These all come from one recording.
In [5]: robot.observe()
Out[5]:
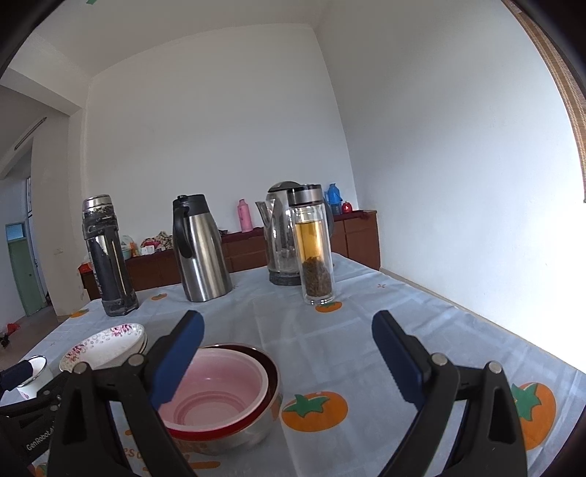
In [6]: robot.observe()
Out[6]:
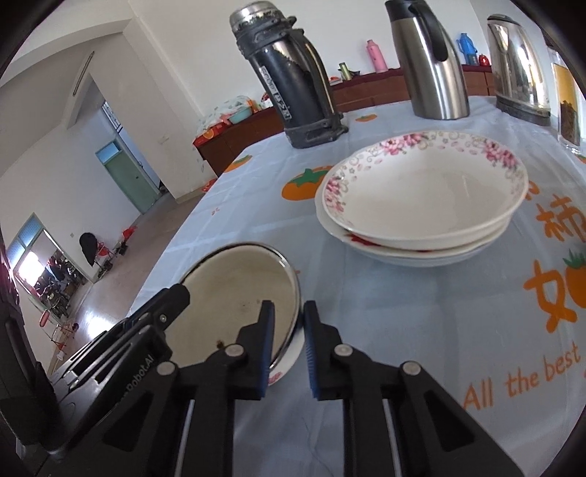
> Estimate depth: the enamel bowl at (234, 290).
Depth: 0.17 m.
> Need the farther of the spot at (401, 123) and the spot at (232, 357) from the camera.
The spot at (401, 123) is more distant.
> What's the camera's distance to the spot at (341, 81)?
1.50 m from the camera.
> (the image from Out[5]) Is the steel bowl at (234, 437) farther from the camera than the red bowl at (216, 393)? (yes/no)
No
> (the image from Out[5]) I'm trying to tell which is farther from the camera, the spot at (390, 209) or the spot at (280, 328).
The more distant is the spot at (390, 209).
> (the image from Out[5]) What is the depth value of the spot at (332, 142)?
It's 2.51 m away.
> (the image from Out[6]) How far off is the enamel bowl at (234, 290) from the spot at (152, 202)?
roughly 6.30 m
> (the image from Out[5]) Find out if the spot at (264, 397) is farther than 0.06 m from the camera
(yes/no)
Yes
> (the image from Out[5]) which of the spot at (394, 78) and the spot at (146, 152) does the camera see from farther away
The spot at (146, 152), I'd say.
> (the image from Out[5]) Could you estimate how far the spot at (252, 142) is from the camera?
I'd say 2.37 m.
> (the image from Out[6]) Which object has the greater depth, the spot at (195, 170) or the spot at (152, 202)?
The spot at (152, 202) is further away.
